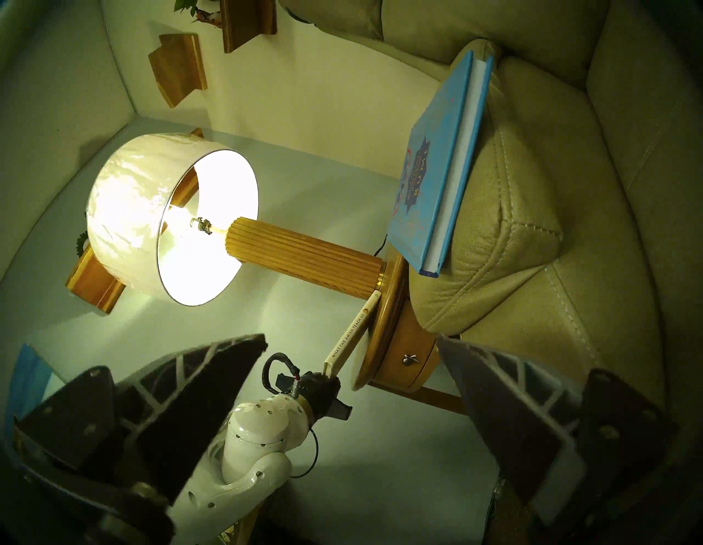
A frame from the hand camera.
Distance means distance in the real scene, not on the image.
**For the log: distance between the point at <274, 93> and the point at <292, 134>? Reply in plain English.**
Straight-line distance, the point at <274, 93> to the point at <292, 134>: 22.6 centimeters.

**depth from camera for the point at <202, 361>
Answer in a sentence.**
From the lens, the point at <202, 361> is about 7.8 centimeters away.

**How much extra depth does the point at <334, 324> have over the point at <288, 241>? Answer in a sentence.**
The point at <334, 324> sits deeper in the scene than the point at <288, 241>, by 31.5 centimeters.

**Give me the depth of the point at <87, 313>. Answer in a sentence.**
The estimated depth of the point at <87, 313> from the camera is 91.4 centimeters.

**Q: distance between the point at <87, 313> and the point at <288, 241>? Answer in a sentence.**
Between the point at <87, 313> and the point at <288, 241>, the distance is 97.3 centimeters.

